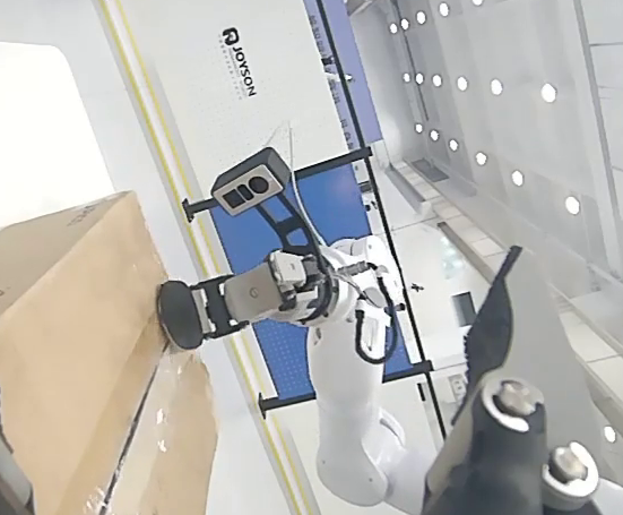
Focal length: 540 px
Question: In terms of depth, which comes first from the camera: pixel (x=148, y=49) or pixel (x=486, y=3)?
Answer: Pixel (x=148, y=49)

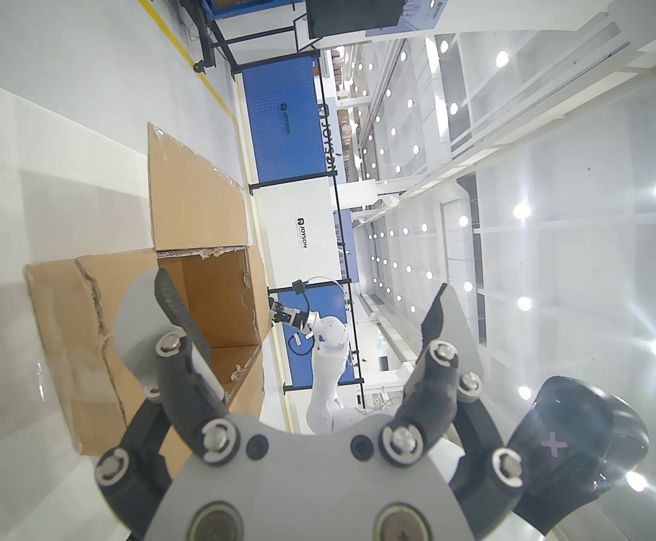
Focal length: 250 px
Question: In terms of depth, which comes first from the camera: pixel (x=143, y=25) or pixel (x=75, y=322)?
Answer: Pixel (x=75, y=322)

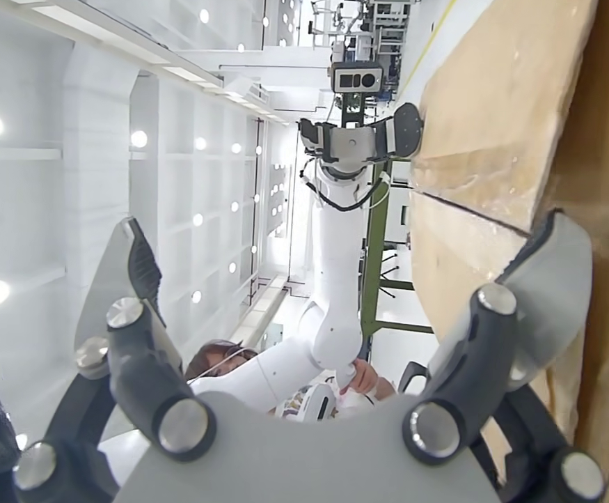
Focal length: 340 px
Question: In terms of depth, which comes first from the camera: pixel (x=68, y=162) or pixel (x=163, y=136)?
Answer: Pixel (x=68, y=162)

